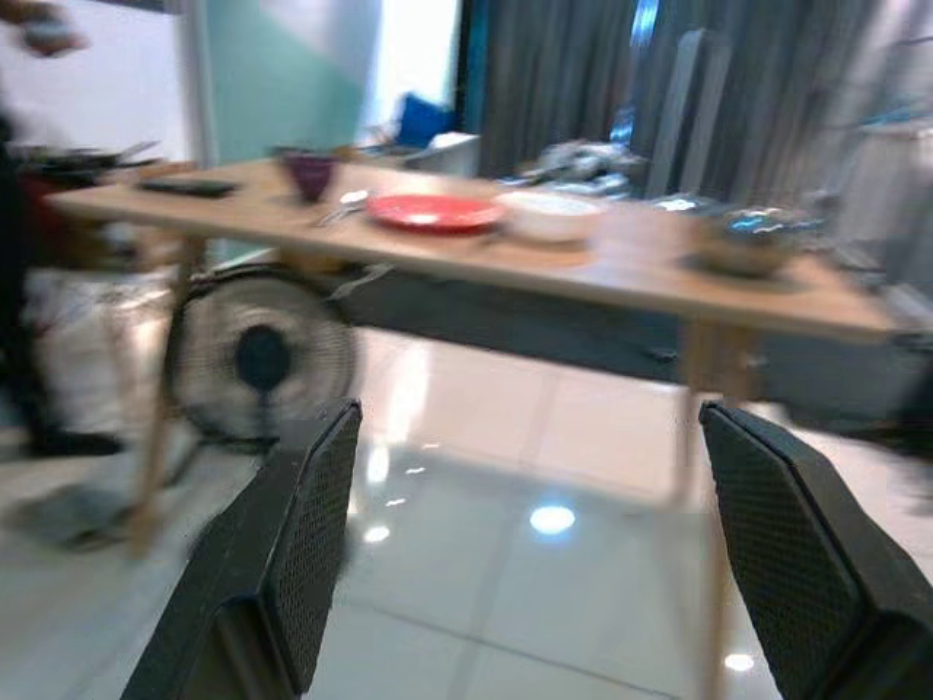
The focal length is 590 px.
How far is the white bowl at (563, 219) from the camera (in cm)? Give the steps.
Physical span ~ 14.1 cm
Opposite edges: (505, 216), (597, 221)
Span in the image = sqrt((597 - 505)**2 + (221 - 216)**2) = 92 px
Distance = focal length * physical span / span in the image = 590 * 14.1 / 92 = 90.4 cm
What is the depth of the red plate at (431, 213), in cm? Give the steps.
Physical span ~ 21.2 cm
Opposite edges: (364, 212), (501, 215)
Span in the image = sqrt((501 - 364)**2 + (215 - 212)**2) = 137 px
Distance = focal length * physical span / span in the image = 590 * 21.2 / 137 = 91.3 cm
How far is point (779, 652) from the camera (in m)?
0.080
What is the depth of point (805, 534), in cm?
7.5
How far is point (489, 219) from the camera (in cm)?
88.6
